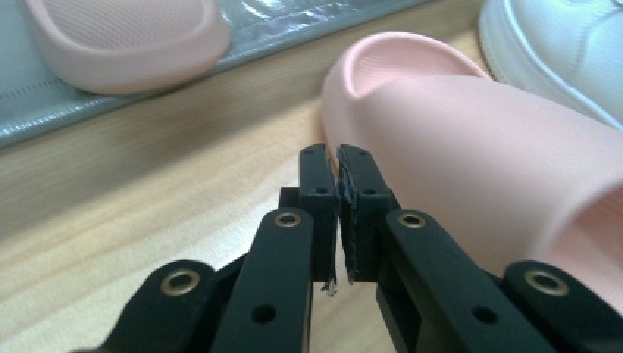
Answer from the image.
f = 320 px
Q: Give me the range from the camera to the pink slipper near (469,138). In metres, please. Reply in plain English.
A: Its depth is about 0.104m.
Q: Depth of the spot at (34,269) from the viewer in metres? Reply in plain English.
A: It's 0.121m away.
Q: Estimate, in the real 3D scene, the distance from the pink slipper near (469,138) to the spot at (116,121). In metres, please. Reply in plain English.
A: approx 0.160m
